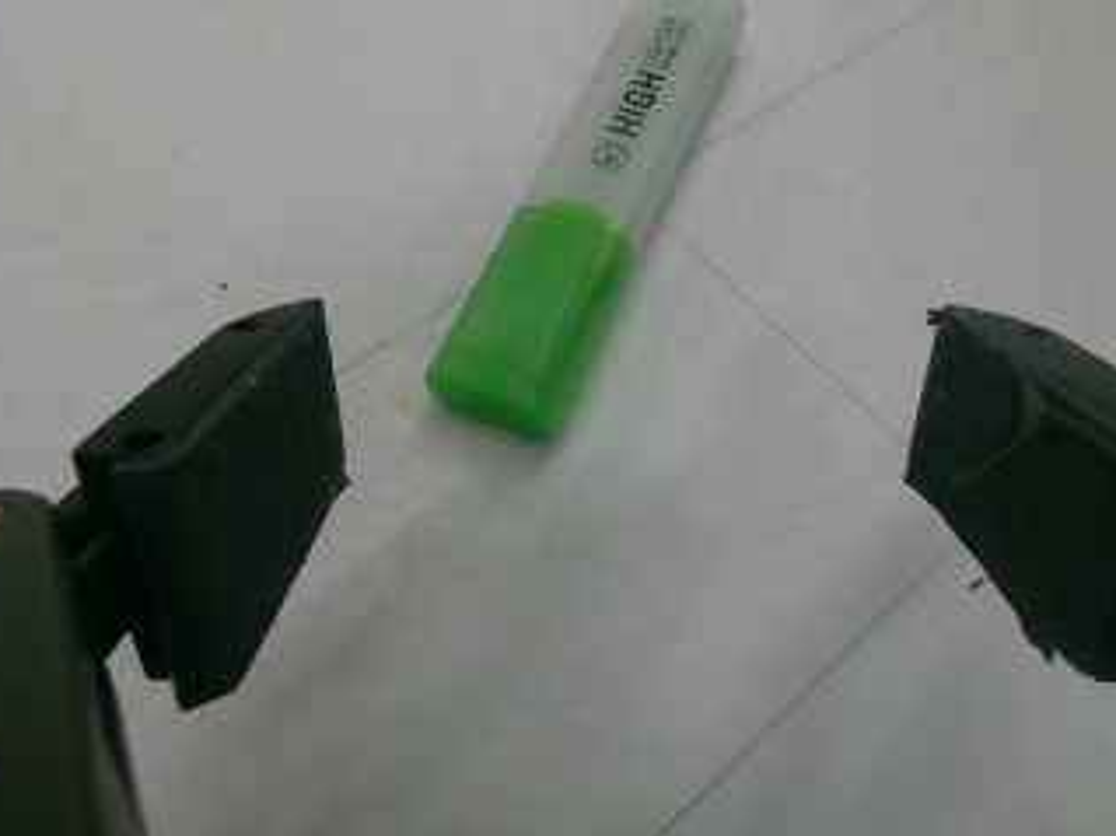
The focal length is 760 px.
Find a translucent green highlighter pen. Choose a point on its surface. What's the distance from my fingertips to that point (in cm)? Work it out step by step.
Where the fingertips would meet: at (611, 387), depth ≈ 10.8 cm
Translucent green highlighter pen: at (512, 358), depth ≈ 12.7 cm
Forward = object depth − fingertip depth = 12.7 − 10.8 = 1.9 cm
Right of the fingertips ≈ -1.6 cm
Down from the fingertips ≈ -0.6 cm
Total distance = √(forward² + right² + down²) = √(1.9² + (-1.6)² + (-0.6)²) = 2.6 cm
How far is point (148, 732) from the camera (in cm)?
11.0
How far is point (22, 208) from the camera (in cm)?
15.4
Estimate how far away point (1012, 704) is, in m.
0.115
